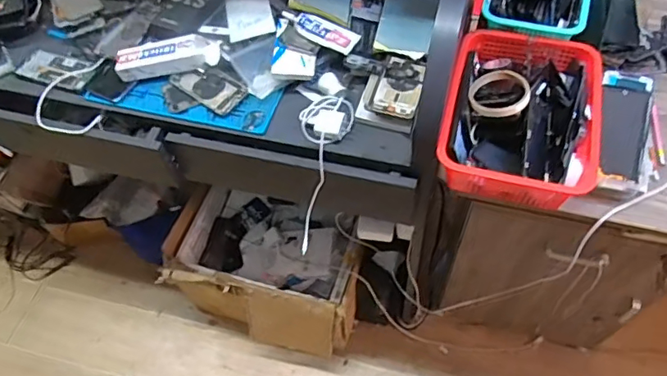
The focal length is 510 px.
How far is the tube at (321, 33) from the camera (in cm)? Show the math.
Opposite edges: (282, 13), (355, 45)
Real span ≈ 14.1 cm
Apparent span = √((355 − 282)² + (45 − 13)²) = 80 px
Distance from the camera = focal length × real span ÷ apparent span = 510 × 14.1 ÷ 80 = 89.9 cm
